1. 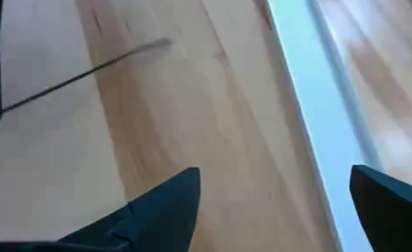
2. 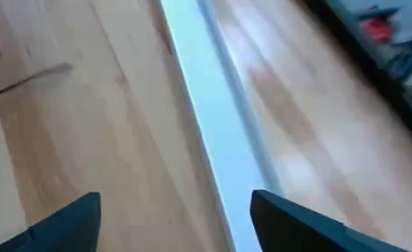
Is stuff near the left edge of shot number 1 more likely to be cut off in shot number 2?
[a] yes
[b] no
a
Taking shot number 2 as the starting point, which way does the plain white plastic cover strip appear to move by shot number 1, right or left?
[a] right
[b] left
a
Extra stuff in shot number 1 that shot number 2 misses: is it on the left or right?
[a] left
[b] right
a
